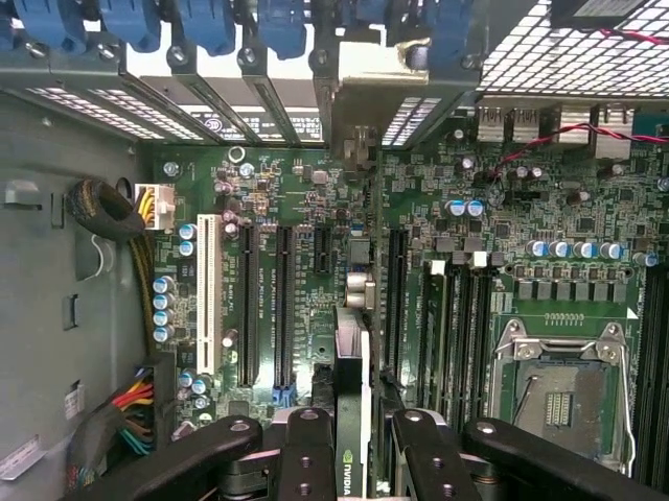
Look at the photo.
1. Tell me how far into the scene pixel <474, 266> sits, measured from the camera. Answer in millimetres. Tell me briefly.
Pixel <474, 266> sits 210 millimetres from the camera.
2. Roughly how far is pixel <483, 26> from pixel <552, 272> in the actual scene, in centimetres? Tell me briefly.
Between pixel <483, 26> and pixel <552, 272>, the distance is 15.8 centimetres.
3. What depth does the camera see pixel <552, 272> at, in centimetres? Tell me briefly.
Along the camera's viewing axis, pixel <552, 272> is 22.7 centimetres out.
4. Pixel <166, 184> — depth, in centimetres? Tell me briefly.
Pixel <166, 184> appears at a camera distance of 22.6 centimetres.
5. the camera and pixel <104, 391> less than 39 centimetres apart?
yes
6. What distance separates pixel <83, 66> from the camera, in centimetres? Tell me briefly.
Along the camera's viewing axis, pixel <83, 66> is 11.6 centimetres out.
